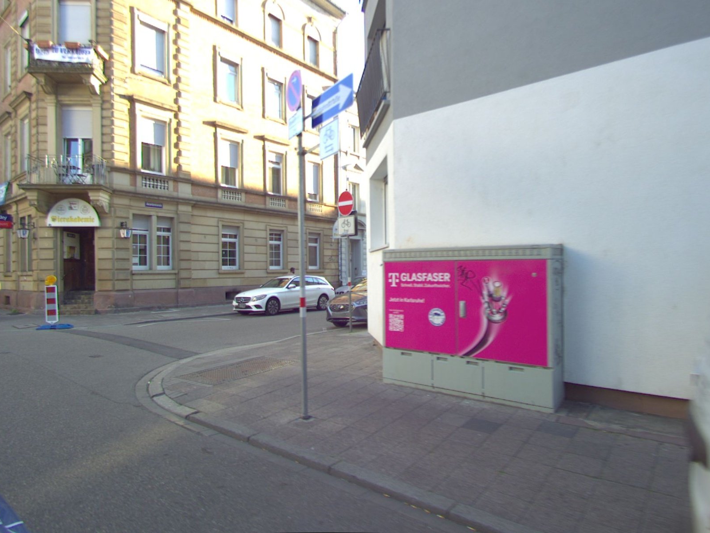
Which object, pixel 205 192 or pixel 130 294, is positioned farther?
pixel 205 192

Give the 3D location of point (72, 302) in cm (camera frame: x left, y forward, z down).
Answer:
(1049, 1586, 130)

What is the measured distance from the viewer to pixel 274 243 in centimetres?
2263

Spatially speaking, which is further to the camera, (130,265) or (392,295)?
(130,265)

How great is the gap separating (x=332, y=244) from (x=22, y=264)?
15.0m

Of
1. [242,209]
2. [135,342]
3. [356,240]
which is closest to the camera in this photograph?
[135,342]

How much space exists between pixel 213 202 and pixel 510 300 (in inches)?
672

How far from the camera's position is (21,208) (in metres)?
16.8

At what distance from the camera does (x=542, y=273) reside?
4.51m

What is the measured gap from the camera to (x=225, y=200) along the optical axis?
20.0 meters

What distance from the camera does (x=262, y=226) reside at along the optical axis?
21755 mm

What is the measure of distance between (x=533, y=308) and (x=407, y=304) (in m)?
1.43

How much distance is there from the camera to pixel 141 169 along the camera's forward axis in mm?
17013

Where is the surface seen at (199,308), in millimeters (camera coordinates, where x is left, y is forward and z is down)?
(6569, 18384, 1737)

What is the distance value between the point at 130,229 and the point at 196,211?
304cm

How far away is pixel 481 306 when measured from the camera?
16.0 feet

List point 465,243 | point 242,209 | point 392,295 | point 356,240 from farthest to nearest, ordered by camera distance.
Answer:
point 356,240, point 242,209, point 392,295, point 465,243

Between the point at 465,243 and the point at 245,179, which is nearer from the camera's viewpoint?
the point at 465,243

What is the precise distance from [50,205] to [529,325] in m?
17.2

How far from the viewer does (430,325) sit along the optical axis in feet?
17.1

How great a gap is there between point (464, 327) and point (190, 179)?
16428 millimetres

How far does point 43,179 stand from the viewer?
15427 millimetres

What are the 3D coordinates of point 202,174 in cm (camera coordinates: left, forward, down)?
(671, 1906, -392)
